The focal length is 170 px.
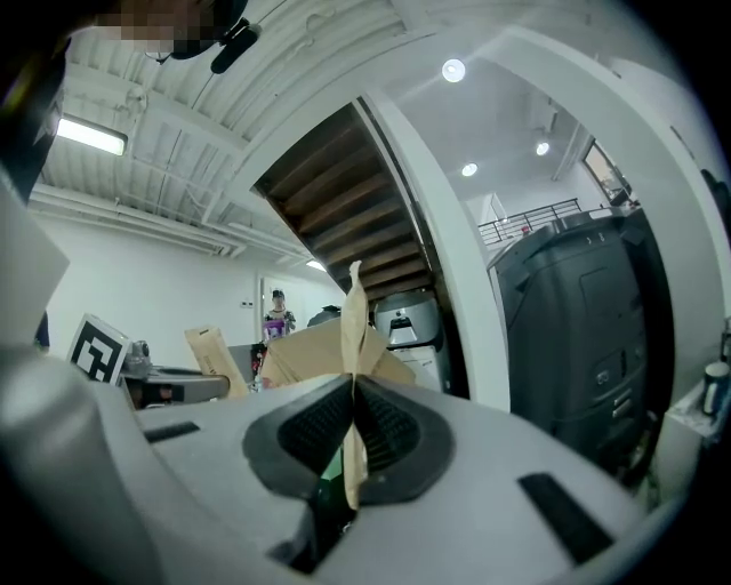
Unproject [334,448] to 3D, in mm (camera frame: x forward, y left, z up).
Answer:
(79, 13, -90)

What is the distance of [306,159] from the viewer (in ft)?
4.230

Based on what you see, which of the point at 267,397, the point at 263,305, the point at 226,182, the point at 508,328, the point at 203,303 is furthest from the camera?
the point at 263,305

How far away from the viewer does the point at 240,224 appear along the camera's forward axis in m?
1.802

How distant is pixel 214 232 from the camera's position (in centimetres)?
181.7

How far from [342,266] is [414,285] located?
995 mm

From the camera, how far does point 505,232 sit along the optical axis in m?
4.468

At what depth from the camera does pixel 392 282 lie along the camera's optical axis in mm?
2342

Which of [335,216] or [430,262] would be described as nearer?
[335,216]

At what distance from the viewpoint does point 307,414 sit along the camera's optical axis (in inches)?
2.57

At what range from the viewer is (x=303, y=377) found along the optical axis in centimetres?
37.6

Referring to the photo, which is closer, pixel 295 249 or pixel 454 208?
pixel 454 208

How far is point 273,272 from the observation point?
2886mm

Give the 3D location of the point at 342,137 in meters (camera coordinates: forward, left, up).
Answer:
(1.138, 0.126, 1.269)

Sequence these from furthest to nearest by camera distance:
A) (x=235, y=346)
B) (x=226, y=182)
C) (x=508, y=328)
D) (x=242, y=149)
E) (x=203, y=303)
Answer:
(x=203, y=303), (x=226, y=182), (x=242, y=149), (x=235, y=346), (x=508, y=328)

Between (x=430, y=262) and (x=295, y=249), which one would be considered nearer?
(x=430, y=262)

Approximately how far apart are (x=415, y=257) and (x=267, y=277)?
7.772 feet

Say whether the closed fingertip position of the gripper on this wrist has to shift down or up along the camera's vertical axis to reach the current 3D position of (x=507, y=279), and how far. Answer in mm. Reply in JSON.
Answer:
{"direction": "up", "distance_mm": 99}

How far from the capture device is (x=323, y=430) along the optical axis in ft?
0.242

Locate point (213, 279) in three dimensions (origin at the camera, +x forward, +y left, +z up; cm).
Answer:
(205.9, 207.6, 18.3)

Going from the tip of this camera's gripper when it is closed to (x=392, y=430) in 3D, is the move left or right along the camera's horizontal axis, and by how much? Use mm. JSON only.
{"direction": "right", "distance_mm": 23}

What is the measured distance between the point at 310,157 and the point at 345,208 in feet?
1.934

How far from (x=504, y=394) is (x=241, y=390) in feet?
1.924

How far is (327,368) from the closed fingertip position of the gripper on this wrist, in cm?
38.2

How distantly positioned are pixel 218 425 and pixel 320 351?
474 mm

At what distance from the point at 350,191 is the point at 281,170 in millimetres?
734

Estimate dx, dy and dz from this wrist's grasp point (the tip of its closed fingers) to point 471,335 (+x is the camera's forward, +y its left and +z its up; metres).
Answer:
(0.307, -0.316, -0.065)
